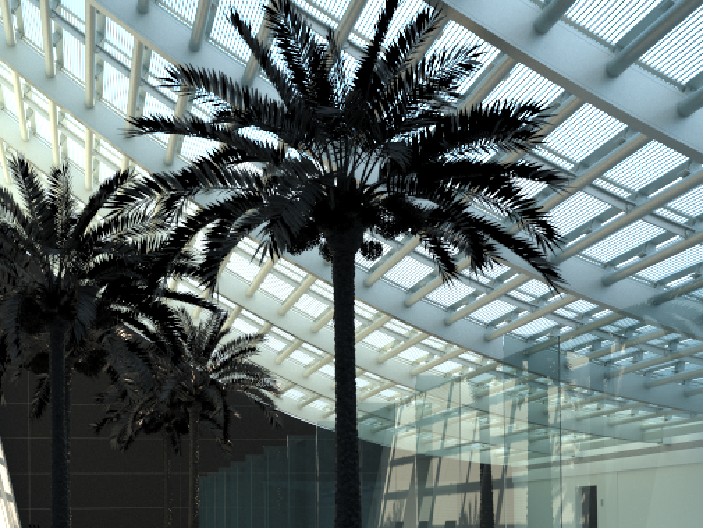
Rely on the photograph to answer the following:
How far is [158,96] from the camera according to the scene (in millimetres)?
22859

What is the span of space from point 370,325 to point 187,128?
52.5 ft

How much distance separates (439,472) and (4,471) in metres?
29.3

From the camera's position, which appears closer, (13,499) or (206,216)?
(206,216)

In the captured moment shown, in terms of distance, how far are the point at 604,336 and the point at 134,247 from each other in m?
10.2

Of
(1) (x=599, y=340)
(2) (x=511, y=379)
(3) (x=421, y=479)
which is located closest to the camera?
(1) (x=599, y=340)

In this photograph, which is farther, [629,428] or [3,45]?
[3,45]

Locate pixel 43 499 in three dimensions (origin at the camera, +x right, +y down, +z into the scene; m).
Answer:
(-10.75, 8.13, 41.52)

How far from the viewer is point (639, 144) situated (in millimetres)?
15553

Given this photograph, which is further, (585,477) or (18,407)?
(18,407)

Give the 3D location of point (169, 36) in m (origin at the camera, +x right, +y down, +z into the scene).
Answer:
(-2.84, -3.44, 19.82)

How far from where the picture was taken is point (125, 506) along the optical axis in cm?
4207

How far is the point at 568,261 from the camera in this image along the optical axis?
20500 mm

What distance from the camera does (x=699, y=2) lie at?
41.2ft

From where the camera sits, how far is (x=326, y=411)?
1700 inches

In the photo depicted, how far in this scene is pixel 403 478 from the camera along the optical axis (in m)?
15.4

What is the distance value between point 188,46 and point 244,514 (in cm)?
1329

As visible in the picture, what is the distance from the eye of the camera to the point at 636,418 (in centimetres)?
901

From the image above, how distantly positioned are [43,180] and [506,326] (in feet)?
50.2

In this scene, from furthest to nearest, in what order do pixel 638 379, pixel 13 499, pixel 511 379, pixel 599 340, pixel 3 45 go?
1. pixel 13 499
2. pixel 3 45
3. pixel 511 379
4. pixel 599 340
5. pixel 638 379

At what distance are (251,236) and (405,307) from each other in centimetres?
358

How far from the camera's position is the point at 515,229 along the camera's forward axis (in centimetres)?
1970

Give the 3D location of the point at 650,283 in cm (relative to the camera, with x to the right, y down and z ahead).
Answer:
(509, 36, 2103)
